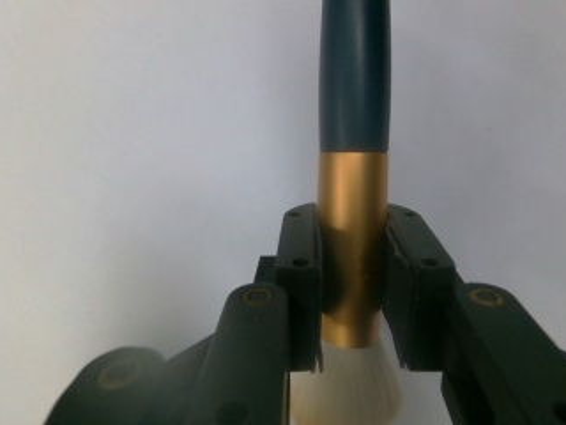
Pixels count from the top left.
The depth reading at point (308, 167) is sixteen centimetres.
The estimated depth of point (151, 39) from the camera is eighteen centimetres.
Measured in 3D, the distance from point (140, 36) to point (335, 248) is sixteen centimetres.
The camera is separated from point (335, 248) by eight centimetres.
